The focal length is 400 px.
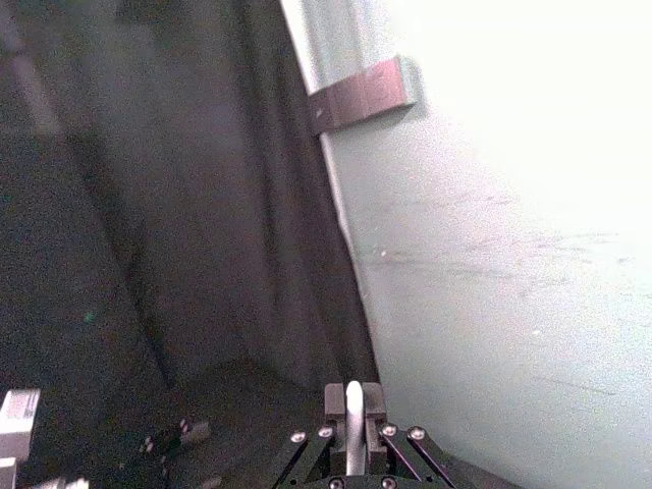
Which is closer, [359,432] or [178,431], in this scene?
[359,432]

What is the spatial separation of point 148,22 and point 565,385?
1017mm

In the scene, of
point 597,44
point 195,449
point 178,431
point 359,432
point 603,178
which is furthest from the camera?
point 195,449

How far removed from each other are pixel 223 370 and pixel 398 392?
0.434m

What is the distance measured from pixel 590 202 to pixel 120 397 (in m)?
0.926

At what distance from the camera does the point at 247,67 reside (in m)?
0.857

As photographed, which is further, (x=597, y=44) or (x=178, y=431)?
(x=597, y=44)

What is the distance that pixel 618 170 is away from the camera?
54.4cm

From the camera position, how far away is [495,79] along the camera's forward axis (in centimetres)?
62.3

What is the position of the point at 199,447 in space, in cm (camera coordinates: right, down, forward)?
(-20.7, 33.3, 65.4)

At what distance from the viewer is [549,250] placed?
641 millimetres

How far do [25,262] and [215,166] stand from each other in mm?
390

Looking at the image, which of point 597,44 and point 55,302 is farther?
point 55,302

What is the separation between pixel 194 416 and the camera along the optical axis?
0.749 metres

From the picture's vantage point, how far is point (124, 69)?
76.1 centimetres

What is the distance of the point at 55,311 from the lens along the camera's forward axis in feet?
2.439

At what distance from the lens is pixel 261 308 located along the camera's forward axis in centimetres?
94.7

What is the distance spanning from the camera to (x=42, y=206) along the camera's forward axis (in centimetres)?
71.7

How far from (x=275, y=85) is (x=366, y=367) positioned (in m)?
0.697

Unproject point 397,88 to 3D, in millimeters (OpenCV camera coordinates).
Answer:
(128, -279, 708)

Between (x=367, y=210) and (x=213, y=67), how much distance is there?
0.444m

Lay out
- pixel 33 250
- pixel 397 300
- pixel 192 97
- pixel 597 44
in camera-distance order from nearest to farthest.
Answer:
1. pixel 597 44
2. pixel 33 250
3. pixel 192 97
4. pixel 397 300

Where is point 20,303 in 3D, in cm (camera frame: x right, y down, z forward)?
(-54.8, 10.4, 71.4)
